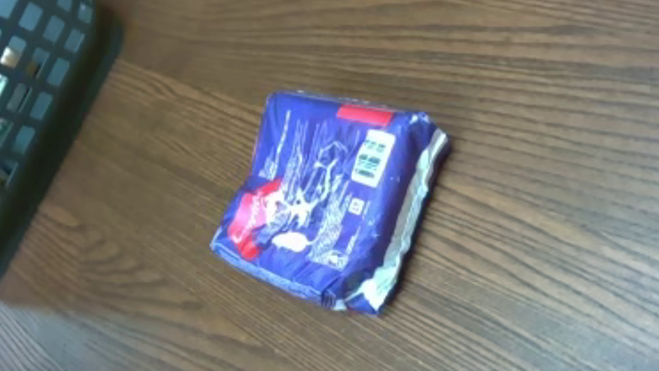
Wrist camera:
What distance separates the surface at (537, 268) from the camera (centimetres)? Roughly 34 centimetres.
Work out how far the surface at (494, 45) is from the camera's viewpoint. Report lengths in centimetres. 39 centimetres or so.
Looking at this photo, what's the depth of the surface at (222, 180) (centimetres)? The surface at (222, 180) sits about 49 centimetres away.
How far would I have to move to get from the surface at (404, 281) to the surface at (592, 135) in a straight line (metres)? The distance is about 0.15 metres.
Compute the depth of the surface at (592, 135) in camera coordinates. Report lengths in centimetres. 34 centimetres or so.
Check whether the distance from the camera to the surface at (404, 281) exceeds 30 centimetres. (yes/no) yes
